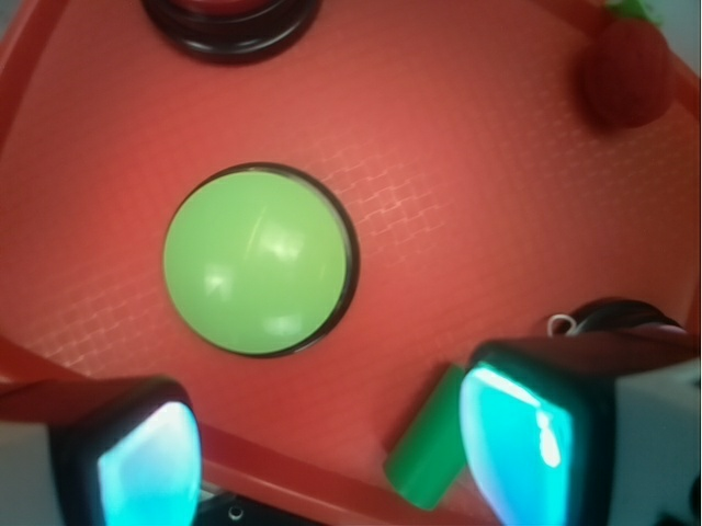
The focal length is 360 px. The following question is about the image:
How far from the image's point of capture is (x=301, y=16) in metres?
0.16

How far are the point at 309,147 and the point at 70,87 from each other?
12.0cm

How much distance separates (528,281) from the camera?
0.18m

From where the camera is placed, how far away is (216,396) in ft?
0.57

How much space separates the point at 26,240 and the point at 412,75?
204mm

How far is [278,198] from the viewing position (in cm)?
13.8

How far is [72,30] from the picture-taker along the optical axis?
0.16 metres

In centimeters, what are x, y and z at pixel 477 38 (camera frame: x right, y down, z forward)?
(7.2, -11.5, 17.3)

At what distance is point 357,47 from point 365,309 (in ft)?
0.41

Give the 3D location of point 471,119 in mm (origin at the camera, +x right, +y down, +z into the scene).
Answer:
(68, -73, 174)

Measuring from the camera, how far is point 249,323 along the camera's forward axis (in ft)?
0.46

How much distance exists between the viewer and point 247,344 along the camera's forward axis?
5.53 inches

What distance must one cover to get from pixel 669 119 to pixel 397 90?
6.27 inches

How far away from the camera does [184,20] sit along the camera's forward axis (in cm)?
14.8

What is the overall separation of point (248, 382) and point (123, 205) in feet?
0.34

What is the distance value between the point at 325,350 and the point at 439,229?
0.08 metres

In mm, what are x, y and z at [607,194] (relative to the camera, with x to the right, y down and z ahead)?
(143, -39, 180)

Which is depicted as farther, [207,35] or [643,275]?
[643,275]

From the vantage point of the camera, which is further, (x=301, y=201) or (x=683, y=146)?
(x=683, y=146)

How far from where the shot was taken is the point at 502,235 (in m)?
0.18
